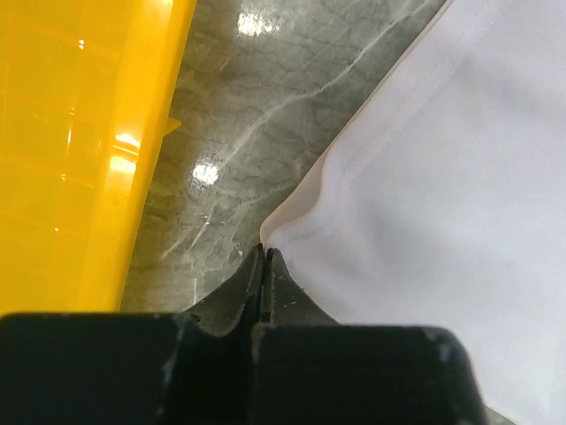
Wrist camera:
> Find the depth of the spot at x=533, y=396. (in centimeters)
Around 21.4 cm.
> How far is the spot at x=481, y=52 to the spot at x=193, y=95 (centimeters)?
Around 11.9 cm.
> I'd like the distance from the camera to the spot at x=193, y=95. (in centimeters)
Around 14.3 cm.
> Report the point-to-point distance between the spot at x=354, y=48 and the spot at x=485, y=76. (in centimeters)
Around 5.6 cm.
